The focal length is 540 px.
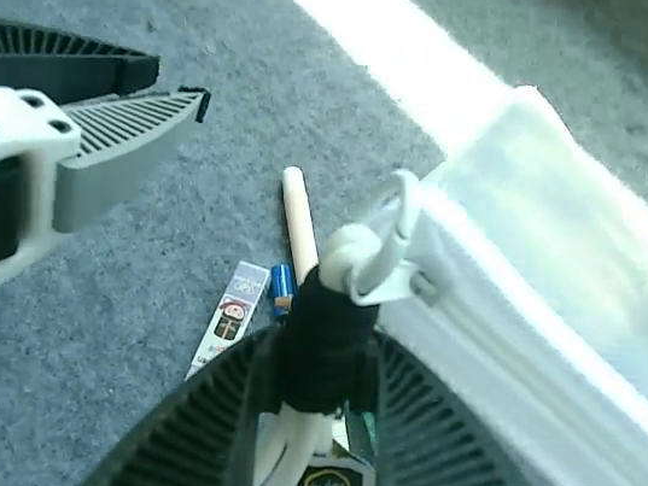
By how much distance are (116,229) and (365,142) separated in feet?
0.45

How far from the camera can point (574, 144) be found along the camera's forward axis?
307 millimetres

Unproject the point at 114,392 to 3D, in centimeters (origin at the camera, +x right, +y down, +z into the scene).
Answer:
(-9.2, 6.6, 24.5)

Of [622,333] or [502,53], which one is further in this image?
[502,53]

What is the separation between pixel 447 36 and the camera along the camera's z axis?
1.112 feet

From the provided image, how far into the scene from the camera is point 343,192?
291 mm

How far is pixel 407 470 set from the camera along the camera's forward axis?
0.08m

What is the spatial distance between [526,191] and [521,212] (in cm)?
1.4

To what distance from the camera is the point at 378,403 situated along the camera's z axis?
0.10 metres

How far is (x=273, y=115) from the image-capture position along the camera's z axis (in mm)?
308

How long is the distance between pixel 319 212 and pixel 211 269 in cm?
6.2

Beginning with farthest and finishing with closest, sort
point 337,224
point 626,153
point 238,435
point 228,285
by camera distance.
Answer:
point 626,153, point 337,224, point 228,285, point 238,435

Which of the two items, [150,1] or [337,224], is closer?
[337,224]

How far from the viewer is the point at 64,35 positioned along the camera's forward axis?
17.3cm

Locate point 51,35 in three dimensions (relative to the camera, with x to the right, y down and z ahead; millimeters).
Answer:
(-84, -64, 171)

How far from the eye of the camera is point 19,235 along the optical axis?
0.14 metres

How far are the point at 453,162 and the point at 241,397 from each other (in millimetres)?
226

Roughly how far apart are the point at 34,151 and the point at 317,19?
0.25m

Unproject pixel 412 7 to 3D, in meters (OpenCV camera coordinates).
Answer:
(0.056, -0.151, 0.346)

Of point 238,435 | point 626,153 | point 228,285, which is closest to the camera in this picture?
point 238,435

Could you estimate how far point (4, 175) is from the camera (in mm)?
122

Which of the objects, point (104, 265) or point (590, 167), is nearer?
point (104, 265)

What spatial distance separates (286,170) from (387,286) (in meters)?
0.18
